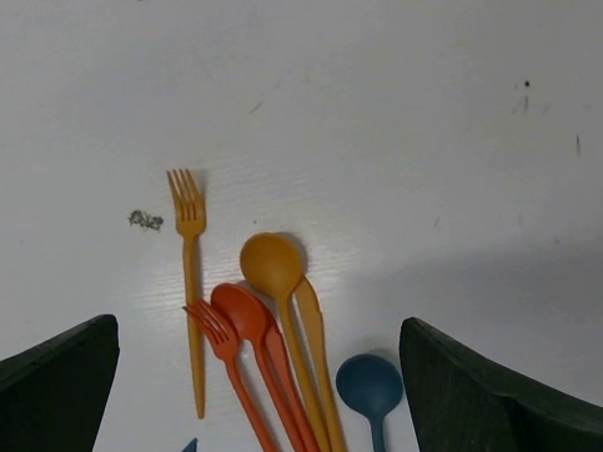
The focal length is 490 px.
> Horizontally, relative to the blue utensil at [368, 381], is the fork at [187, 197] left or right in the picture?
left
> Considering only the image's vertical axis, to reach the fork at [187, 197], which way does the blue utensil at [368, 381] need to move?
up
